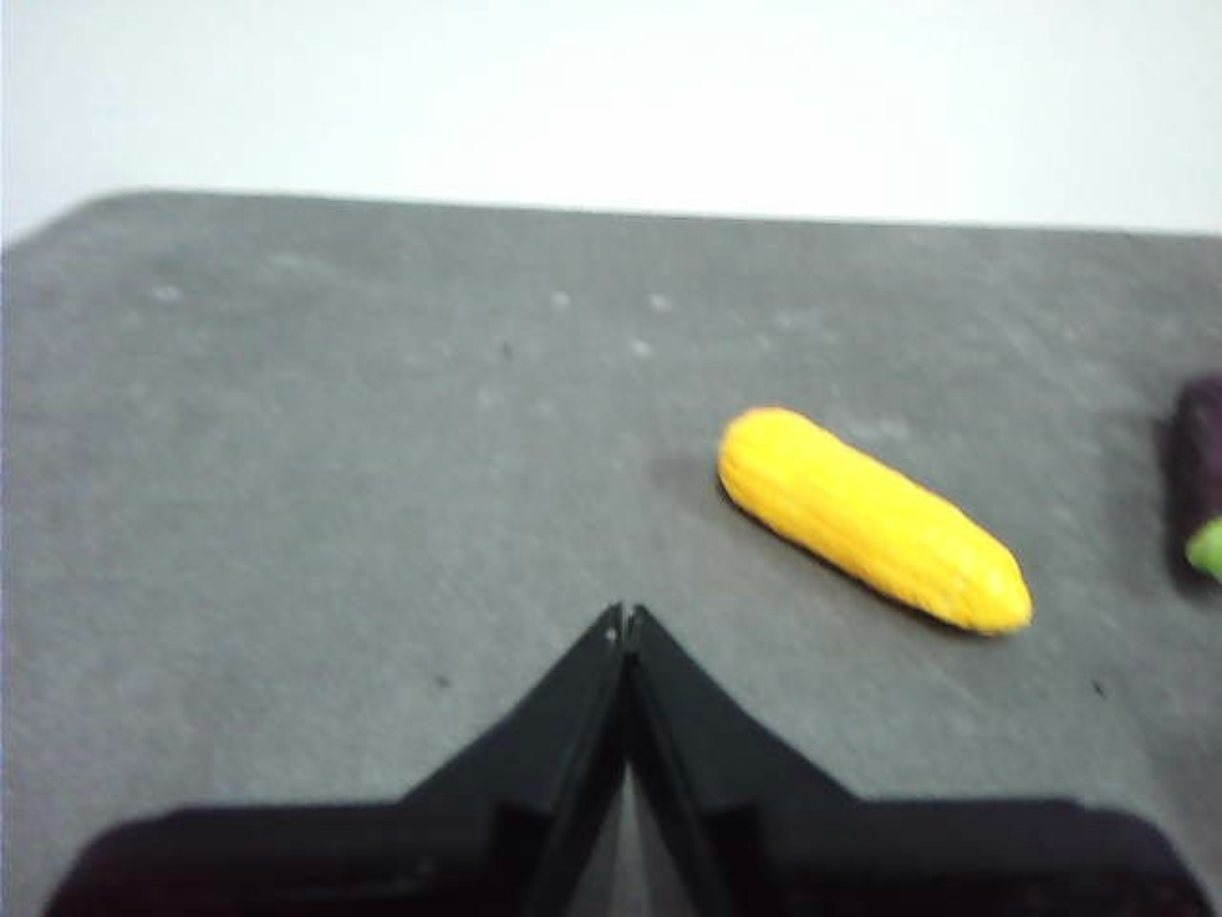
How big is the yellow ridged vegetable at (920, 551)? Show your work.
Real span ≈ 13.4 cm
Endpoints: (724, 436), (1032, 616)
Span in the image = √((1032 - 724)² + (616 - 436)²) = 357 px
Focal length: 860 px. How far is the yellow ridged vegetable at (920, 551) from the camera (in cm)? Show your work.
Distance from the camera = focal length × real span / span in the image = 860 × 13.4 / 357 = 32.3 cm
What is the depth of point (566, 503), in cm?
36.7
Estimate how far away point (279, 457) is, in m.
0.382
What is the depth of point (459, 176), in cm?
70.1
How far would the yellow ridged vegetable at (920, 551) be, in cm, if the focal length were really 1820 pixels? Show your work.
Distance from the camera = focal length × real span / span in the image = 1820 × 13.4 / 357 = 68.3 cm
